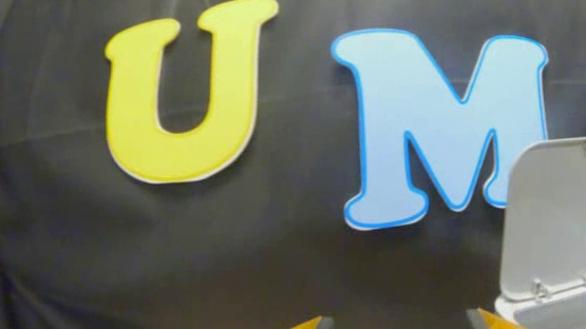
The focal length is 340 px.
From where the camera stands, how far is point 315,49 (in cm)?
52.8

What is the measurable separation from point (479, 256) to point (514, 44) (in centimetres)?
43.6

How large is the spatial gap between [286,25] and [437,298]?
59.0 cm

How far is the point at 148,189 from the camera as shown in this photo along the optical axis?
0.556 metres

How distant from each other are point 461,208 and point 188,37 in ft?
1.912

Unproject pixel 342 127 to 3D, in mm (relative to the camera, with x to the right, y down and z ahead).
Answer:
(75, -66, 513)

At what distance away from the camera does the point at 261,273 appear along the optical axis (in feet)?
1.730

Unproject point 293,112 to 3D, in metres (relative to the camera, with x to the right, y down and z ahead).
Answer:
(-0.002, -0.092, 0.526)

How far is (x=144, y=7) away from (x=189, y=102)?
28.7 centimetres

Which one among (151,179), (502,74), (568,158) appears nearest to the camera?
(568,158)

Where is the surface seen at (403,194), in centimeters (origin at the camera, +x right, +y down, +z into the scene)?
(16.5, 5.2, 48.5)

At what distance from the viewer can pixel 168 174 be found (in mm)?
550

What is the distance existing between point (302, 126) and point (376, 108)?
118 mm

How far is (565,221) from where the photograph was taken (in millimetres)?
274

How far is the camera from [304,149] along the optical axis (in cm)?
52.1

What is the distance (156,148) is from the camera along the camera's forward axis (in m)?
0.556

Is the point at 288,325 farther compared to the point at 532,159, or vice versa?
the point at 288,325

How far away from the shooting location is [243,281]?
531 millimetres

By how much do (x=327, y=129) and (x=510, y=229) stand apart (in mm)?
315

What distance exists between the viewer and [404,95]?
1.603 feet

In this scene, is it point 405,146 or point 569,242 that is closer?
point 569,242

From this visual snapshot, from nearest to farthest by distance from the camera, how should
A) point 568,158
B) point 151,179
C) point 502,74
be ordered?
point 568,158, point 502,74, point 151,179
